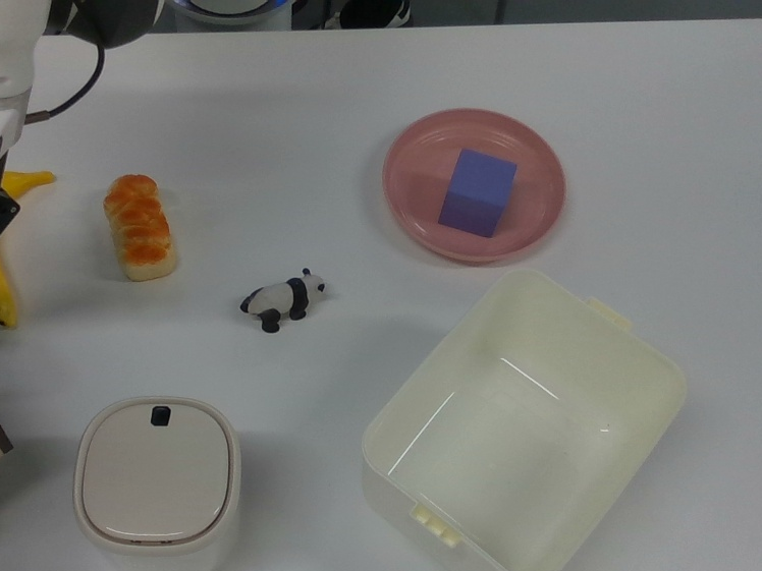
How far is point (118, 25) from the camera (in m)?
0.67
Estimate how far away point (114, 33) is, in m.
0.67
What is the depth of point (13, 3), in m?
0.56
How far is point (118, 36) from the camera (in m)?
0.68
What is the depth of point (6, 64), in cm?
60.0
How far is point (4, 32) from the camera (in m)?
0.58
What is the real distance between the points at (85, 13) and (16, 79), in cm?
8.4
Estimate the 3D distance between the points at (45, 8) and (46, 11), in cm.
0.4
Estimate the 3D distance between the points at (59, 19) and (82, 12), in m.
0.02
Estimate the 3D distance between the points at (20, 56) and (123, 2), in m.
0.10
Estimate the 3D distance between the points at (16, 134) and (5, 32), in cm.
9.3
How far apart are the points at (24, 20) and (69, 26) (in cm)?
10.8
